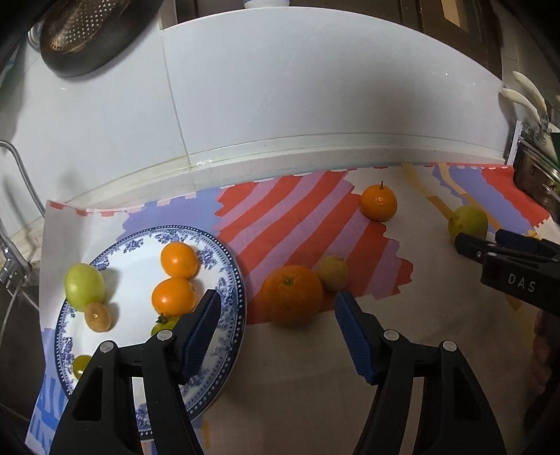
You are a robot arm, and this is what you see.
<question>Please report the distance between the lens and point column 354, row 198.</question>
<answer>From the viewpoint of this photo, point column 354, row 198 is 24.8 cm away.</answer>
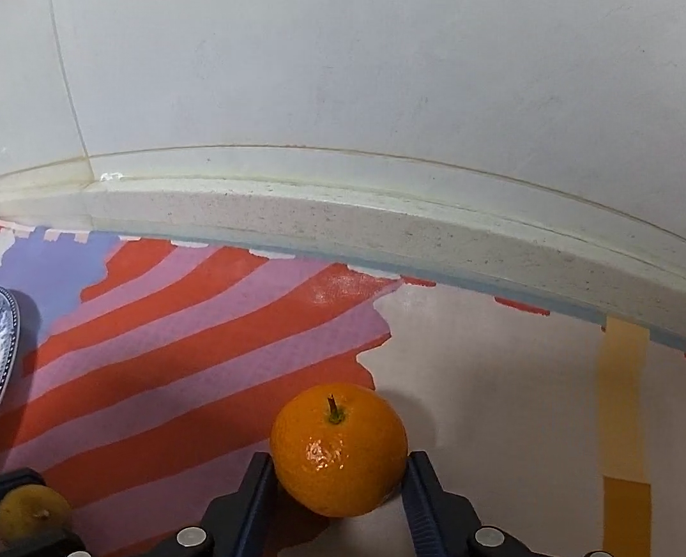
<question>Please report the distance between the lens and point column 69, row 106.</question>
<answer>From the viewpoint of this photo, point column 69, row 106 is 19.4 cm away.</answer>
